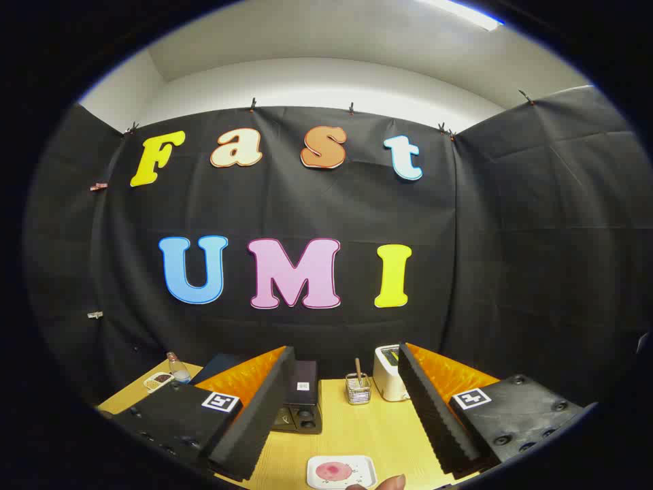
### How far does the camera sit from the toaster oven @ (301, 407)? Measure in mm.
387 millimeters

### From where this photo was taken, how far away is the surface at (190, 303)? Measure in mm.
784 millimeters

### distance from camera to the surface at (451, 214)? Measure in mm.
925 millimeters

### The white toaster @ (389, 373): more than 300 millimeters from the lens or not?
yes

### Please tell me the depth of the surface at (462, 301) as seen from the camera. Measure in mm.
856 millimeters

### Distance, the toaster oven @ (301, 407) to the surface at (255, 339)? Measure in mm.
480 millimeters

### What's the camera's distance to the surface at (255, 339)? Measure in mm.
807 millimeters

